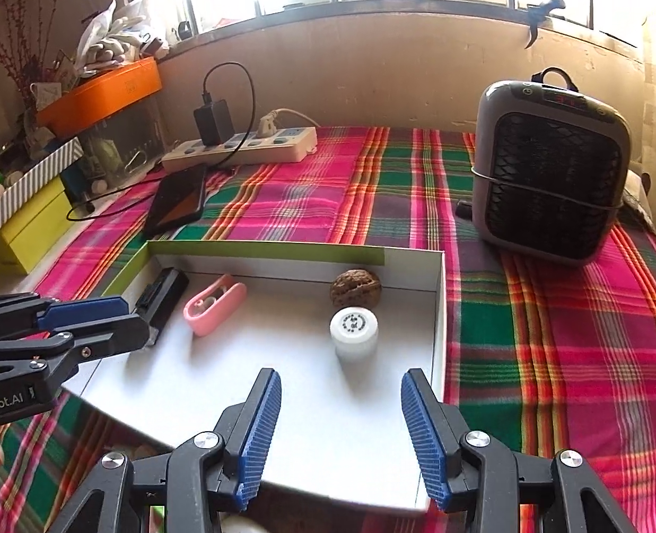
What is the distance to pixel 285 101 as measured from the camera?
0.527m

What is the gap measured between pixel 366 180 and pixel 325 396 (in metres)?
0.250

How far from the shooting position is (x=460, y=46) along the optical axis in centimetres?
38.5

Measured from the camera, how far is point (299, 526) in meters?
0.102

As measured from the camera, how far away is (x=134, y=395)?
0.584ft

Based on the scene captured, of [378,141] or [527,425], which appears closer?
[527,425]

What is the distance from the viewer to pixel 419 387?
0.099 metres

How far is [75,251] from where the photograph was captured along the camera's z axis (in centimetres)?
34.9

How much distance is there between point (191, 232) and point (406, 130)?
343 mm

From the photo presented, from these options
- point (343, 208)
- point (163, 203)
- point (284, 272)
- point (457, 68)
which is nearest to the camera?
point (284, 272)

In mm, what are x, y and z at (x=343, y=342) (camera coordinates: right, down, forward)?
(8, 41, 171)

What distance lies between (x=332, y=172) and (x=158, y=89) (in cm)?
43.5

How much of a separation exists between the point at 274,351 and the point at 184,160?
1.287 ft

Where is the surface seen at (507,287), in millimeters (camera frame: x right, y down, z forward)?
(127, 13, 207)

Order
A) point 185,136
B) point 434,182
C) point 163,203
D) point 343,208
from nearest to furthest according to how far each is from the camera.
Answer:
point 343,208 < point 434,182 < point 163,203 < point 185,136

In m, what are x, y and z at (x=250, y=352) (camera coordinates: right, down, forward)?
(-0.049, 0.053, 0.195)

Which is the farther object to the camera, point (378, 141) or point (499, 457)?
point (378, 141)

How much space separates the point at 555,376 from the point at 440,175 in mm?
256

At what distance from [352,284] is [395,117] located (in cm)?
41.1

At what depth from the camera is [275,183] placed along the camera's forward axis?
363 millimetres

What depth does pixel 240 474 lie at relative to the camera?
0.219ft

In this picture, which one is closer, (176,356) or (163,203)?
(176,356)

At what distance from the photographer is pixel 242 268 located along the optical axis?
9.59 inches
